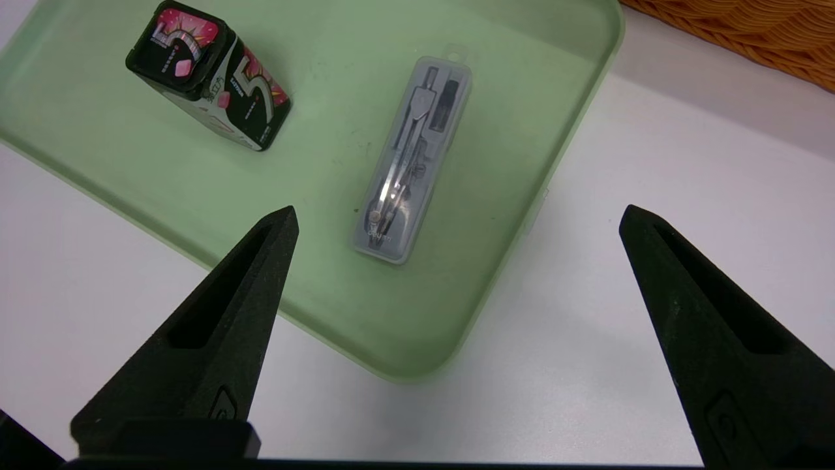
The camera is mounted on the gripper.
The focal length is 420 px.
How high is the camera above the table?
About 24.9 centimeters.
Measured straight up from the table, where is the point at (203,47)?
About 8.3 centimeters.
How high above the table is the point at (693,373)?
About 15.8 centimeters.
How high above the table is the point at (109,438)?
About 19.6 centimeters.
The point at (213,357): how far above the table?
About 18.3 centimeters.
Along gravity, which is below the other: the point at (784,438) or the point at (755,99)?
The point at (755,99).
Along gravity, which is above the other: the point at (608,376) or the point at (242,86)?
The point at (242,86).
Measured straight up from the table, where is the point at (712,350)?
About 16.5 centimeters.
